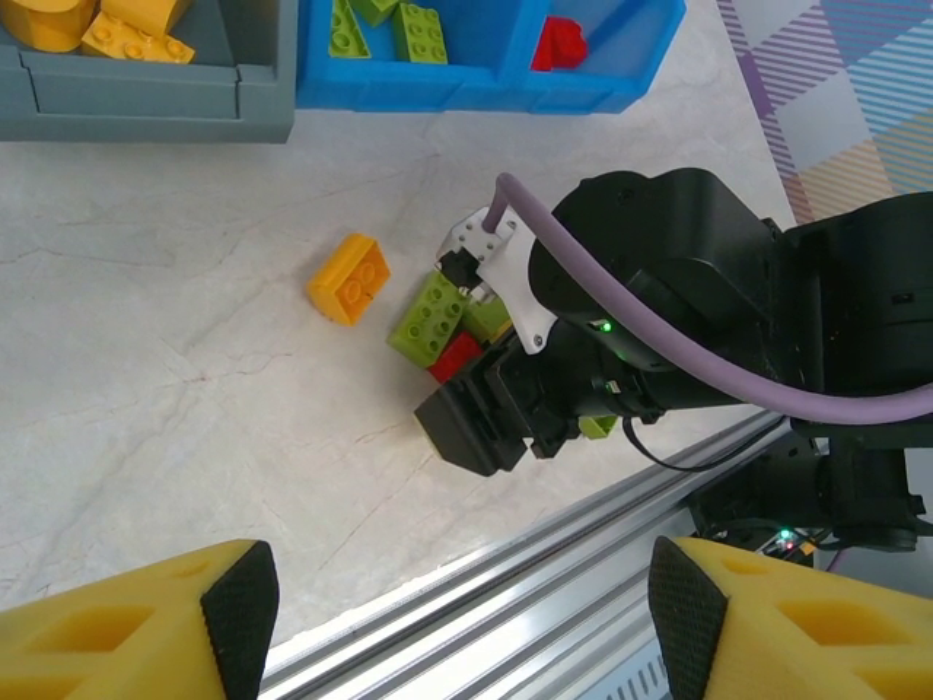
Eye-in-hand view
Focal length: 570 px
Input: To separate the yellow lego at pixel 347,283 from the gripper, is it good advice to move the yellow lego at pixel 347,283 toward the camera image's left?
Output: yes
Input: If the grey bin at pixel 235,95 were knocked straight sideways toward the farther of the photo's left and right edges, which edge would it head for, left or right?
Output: right
